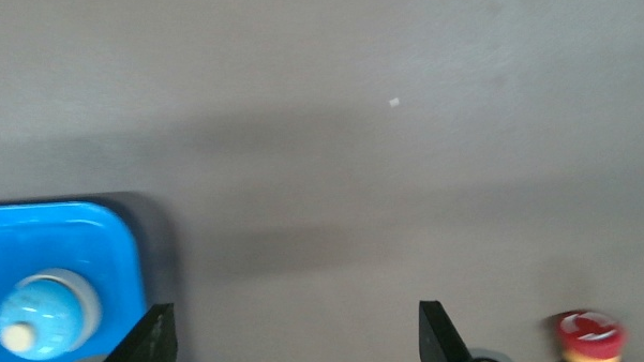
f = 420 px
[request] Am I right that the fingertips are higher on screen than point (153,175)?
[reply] no
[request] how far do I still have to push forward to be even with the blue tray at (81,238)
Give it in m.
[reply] 0.149 m
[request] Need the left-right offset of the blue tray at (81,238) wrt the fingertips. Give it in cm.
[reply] 17.1 cm left
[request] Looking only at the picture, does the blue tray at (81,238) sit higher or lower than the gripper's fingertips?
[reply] higher
